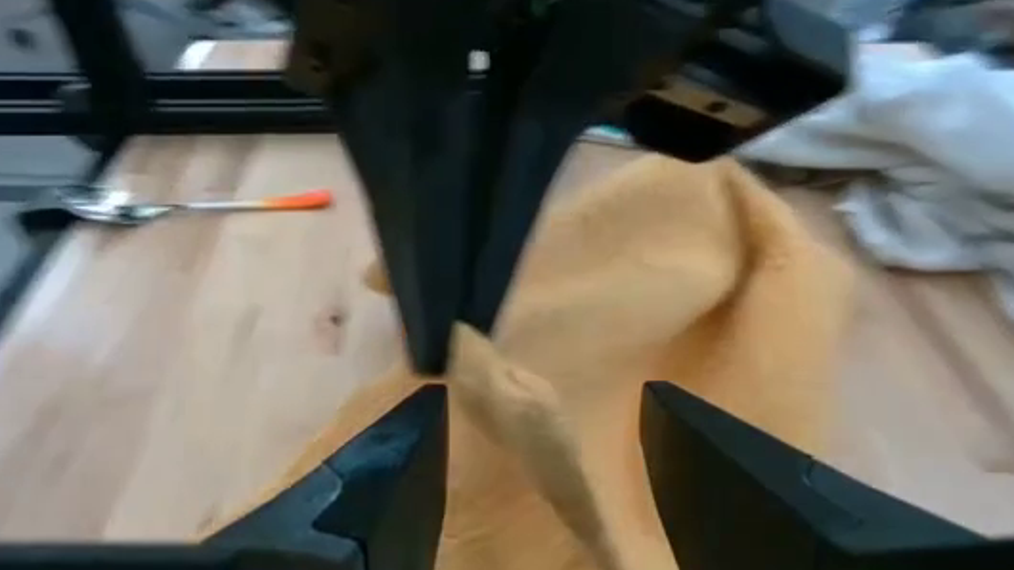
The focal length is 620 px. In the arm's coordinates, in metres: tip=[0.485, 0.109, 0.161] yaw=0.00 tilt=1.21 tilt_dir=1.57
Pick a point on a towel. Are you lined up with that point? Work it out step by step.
Towel: pixel (683, 289)
Where the gripper would land if it went straight down: below the image
Offset right in the image: about 0.083 m
Offset up in the image: about 0.161 m
Image right, in the arm's axes = (cos(yaw), sin(yaw)) = (cos(0.00), sin(0.00)) = (1.000, 0.000)
Image up, in the arm's axes = (-sin(yaw), cos(yaw)) = (0.000, 1.000)
Move = offset right * image right + offset up * image up = 0.083 * (1.000, 0.000) + 0.161 * (0.000, 1.000) = (0.083, 0.161) m
New position = tip + move = (0.485, 0.109) + (0.083, 0.161) = (0.568, 0.270) m
Length of the move = sqrt(0.083^2 + 0.161^2) = 0.181 m
Lined up (within 0.02 m)? 0.181 >= 0.02, so no
